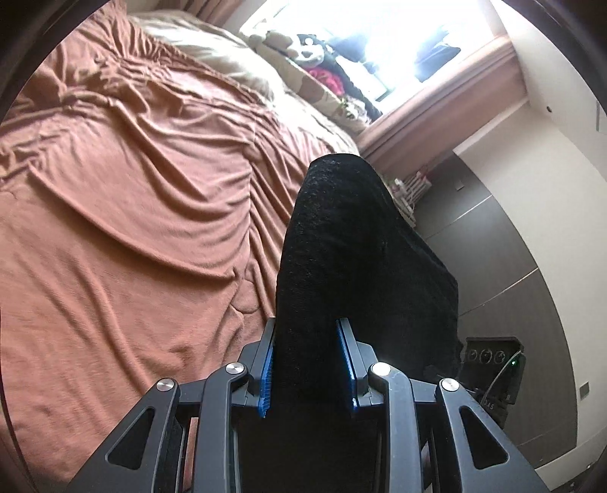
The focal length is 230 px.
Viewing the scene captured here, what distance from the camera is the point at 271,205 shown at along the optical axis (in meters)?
0.480

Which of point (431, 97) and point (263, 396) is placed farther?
point (431, 97)

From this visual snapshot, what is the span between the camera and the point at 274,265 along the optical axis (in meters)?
0.375

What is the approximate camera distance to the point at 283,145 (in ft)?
2.064

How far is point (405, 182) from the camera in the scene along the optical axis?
1870 millimetres

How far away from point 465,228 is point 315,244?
6.474 feet

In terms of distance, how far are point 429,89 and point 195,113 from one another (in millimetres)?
1743

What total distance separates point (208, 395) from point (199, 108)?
0.597 metres

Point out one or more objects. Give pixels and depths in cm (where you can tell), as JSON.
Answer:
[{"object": "wrinkled rust-brown blanket", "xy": [132, 212], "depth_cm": 24.2}, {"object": "dark wall panel", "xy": [504, 265], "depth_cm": 127.6}, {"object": "black pants", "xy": [353, 243]}]

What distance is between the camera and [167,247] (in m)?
0.260

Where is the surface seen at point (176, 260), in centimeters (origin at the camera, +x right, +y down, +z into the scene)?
(-15.6, -0.2, 25.4)

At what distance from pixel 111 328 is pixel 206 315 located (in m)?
0.115

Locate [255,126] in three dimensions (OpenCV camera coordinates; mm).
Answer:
(-146, -395, 591)

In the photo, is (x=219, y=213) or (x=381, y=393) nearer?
(x=381, y=393)

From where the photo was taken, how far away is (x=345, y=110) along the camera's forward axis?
57.48 inches

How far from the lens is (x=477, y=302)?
1.380 metres

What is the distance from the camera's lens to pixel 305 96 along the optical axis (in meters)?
1.331

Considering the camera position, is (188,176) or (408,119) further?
(408,119)
